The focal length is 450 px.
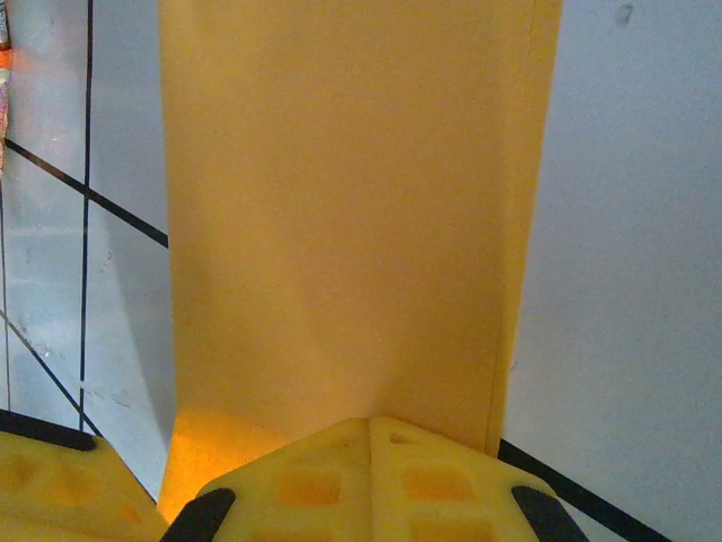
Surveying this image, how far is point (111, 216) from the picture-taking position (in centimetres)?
15.5

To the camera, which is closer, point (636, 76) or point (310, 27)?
point (636, 76)

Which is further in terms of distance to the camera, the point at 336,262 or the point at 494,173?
the point at 336,262

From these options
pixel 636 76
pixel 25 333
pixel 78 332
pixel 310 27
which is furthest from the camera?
pixel 25 333

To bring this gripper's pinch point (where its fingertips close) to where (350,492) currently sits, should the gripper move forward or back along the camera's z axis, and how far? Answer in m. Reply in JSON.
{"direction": "back", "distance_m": 0.031}

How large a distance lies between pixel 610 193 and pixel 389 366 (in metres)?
0.05

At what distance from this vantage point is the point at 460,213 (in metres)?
0.08

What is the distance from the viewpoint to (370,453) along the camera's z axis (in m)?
0.07

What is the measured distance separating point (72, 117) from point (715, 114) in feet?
0.62

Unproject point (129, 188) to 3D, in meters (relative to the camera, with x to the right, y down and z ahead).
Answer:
(-0.075, -0.029, 0.144)

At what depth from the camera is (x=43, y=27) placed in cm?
16.8

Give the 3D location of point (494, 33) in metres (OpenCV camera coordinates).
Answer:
(0.021, -0.038, 0.069)

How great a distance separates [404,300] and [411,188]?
0.02 m

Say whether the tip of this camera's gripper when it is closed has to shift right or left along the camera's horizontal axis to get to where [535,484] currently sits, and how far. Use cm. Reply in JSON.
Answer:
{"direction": "right", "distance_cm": 2.3}

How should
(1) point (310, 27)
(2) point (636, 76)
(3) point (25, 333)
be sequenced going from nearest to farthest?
(2) point (636, 76), (1) point (310, 27), (3) point (25, 333)

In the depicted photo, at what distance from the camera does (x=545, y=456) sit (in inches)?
2.86

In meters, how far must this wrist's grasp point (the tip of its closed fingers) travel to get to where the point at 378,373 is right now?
0.01

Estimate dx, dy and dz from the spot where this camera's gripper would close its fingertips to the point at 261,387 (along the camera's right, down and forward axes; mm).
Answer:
(-28, -5, 23)

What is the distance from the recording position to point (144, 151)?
136mm

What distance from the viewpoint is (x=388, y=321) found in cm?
8.8

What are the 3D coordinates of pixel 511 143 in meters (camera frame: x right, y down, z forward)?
(0.024, -0.021, 0.069)

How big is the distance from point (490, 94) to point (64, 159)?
0.562 feet

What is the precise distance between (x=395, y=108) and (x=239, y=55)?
4.7 centimetres

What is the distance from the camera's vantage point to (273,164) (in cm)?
10.2

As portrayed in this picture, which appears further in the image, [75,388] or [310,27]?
[75,388]

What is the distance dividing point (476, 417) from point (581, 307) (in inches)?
1.07

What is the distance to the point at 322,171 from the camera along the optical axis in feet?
0.31
